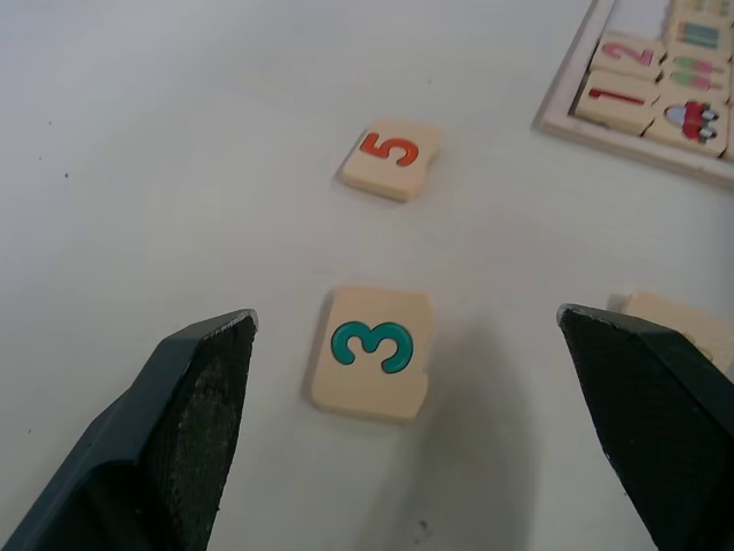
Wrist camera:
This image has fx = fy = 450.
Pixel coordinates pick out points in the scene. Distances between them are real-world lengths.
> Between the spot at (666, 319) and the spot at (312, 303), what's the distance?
about 0.098 m
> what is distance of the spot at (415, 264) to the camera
about 0.133 m
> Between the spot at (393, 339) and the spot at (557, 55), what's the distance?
about 0.166 m
